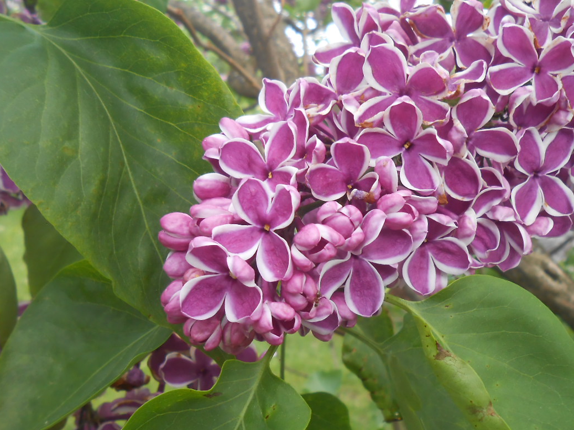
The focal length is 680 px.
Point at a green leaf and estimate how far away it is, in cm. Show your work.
Position in the image: (95, 125)
Opposite edges: (24, 25), (162, 322)
Apparent size = sqrt((162 - 24)^2 + (322 - 25)^2) = 327 px
Physical size: about 7.5 cm
Depth = focal length * physical size / apparent size = 680 * 7.5 / 327 = 15.6 cm
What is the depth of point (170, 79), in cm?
16.1
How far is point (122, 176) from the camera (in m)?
0.155
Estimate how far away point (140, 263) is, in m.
0.151
